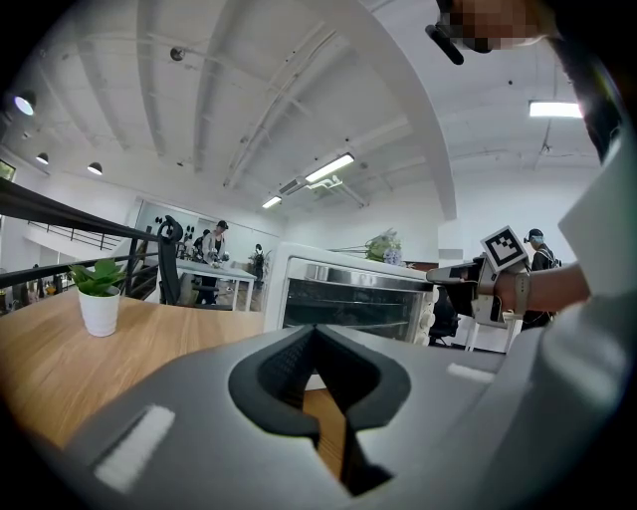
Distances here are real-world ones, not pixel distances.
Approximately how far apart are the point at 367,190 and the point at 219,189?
16.914ft

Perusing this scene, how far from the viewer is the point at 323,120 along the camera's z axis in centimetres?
214.1

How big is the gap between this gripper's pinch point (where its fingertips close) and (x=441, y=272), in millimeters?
273

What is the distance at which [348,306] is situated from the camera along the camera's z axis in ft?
0.919

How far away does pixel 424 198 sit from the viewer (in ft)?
8.920

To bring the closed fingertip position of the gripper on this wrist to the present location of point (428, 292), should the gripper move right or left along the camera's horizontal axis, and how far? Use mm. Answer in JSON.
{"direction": "right", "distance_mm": 271}

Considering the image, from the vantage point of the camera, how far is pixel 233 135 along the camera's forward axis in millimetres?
2713

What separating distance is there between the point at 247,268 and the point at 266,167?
3464mm

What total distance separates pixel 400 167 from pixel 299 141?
2.219m

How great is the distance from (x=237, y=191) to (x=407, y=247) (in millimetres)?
5866

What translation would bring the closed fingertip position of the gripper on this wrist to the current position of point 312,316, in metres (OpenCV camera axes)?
(-0.015, 0.059, 0.142)

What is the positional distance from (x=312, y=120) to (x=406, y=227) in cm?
284.1

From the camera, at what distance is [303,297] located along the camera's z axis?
0.247 m

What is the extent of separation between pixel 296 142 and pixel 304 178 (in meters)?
0.811

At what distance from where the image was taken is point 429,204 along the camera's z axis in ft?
8.610

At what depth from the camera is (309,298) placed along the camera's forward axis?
0.251 metres

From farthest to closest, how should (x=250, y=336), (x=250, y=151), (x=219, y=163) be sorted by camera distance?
(x=219, y=163), (x=250, y=151), (x=250, y=336)

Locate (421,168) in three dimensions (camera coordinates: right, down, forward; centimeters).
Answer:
(218.8, -173.5, 249.0)

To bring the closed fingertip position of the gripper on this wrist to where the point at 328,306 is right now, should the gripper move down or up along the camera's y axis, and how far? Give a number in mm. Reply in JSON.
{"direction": "down", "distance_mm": 45}

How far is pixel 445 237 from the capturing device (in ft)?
6.794

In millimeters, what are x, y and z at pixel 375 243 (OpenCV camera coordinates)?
(155, -23, 371)

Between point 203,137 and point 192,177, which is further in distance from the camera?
point 192,177

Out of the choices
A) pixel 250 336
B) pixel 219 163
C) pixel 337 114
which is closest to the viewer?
pixel 250 336

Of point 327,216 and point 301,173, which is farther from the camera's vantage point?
point 327,216

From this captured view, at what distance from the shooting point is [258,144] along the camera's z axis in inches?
108.85

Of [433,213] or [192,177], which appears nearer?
[433,213]

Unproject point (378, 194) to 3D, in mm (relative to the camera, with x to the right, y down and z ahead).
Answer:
(1637, -1506, 3595)
